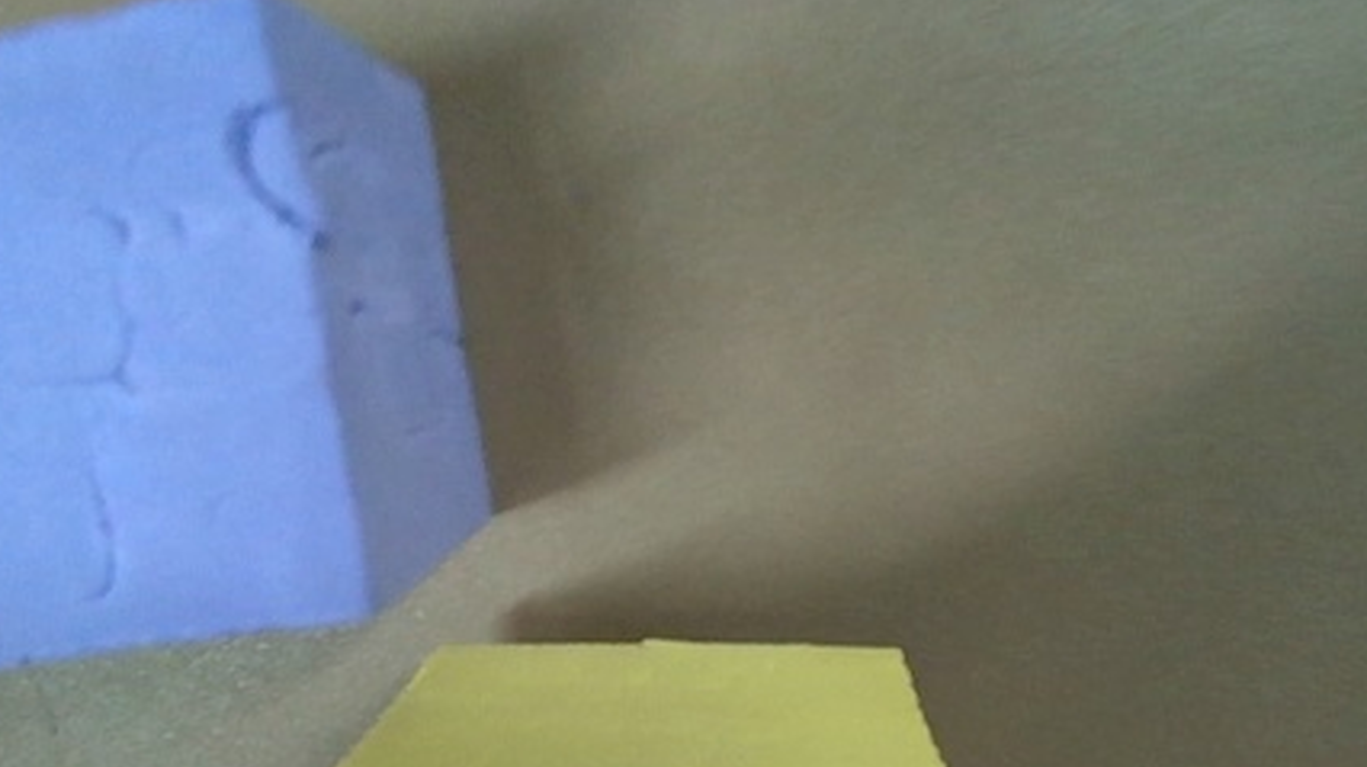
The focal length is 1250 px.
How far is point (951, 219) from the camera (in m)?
0.175
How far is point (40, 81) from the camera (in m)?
0.118
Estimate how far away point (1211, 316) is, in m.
0.177
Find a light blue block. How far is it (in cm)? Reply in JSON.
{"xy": [91, 312], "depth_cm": 12.2}
